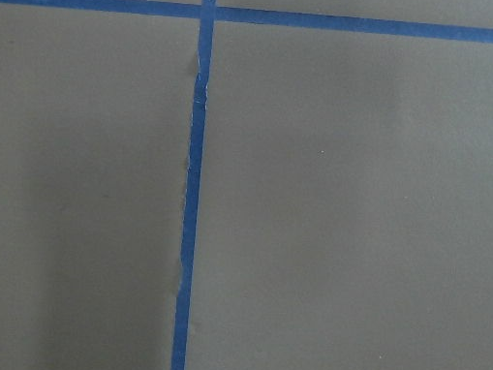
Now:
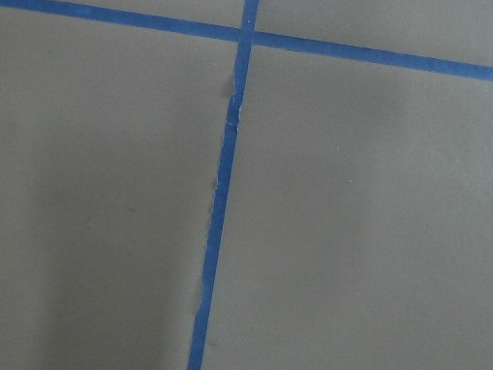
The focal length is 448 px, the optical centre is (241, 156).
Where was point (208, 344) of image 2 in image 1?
[192, 323]
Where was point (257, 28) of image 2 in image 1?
[218, 3]
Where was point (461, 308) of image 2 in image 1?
[442, 271]
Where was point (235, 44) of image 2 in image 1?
[197, 21]
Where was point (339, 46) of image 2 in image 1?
[303, 16]
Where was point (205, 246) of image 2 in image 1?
[182, 227]
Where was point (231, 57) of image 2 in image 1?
[193, 35]
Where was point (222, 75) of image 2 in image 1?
[186, 53]
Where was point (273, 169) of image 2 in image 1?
[244, 146]
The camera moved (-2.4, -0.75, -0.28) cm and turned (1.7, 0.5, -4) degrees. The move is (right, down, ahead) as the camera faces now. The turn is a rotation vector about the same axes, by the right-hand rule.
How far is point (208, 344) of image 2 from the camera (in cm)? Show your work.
Same point in image 1: (192, 323)
Lens distortion: small
Without the rotation = (192, 323) rotated by (-1.7, -0.5, 4) degrees = (175, 334)
Shift in x = 175 − 208 = -33 px
Pixels from centre = 175 − 241 = -66 px
Depth = (focal length × move right − pixels from centre × move ahead) ÷ shift = (448 × (-2.4) − (-66) × (-0.28)) ÷ (-33) = (-1075.2 − 18.48) ÷ (-33) = -1093.68 ÷ (-33) = 33.1 cm
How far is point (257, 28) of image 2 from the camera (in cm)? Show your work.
Same point in image 1: (218, 3)
Lens distortion: small
Without the rotation = (218, 3) rotated by (-1.7, -0.5, 4) degrees = (224, 16)
Shift in x = 224 − 257 = -33 px
Pixels from centre = 224 − 241 = -17 px
Depth = (focal length × move right − pixels from centre × move ahead) ÷ shift = (448 × (-2.4) − (-17) × (-0.28)) ÷ (-33) = (-1075.2 − 4.76) ÷ (-33) = -1079.96 ÷ (-33) = 32.7 cm
